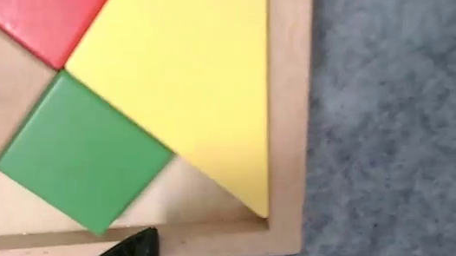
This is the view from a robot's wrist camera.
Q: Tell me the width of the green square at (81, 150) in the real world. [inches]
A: It measures about 1.5 inches.
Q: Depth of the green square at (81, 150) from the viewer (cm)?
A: It's roughly 11.1 centimetres from the lens.
